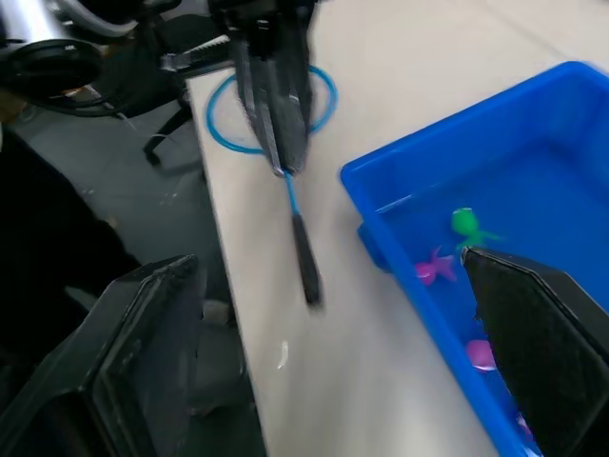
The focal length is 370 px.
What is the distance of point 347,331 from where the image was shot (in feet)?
0.929

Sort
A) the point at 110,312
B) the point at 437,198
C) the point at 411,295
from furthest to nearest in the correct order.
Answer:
the point at 437,198 > the point at 411,295 > the point at 110,312

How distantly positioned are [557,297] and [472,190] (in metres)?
0.263

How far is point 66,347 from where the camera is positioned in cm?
6.0

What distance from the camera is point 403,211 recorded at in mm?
308

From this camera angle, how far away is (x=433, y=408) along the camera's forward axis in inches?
9.39

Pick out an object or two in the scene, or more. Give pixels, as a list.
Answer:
- net (304, 259)

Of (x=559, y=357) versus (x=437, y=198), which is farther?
(x=437, y=198)

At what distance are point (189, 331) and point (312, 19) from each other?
0.553 feet

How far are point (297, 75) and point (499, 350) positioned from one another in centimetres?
14.4

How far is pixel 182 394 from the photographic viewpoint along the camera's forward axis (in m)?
0.078

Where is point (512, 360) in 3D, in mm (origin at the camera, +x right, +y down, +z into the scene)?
(45, 29, 79)

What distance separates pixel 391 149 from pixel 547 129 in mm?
137

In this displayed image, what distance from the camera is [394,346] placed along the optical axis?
26.6 centimetres

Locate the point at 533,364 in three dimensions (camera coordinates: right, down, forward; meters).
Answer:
(0.045, 0.027, 0.072)

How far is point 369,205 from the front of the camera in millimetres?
258

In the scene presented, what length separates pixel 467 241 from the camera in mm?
287
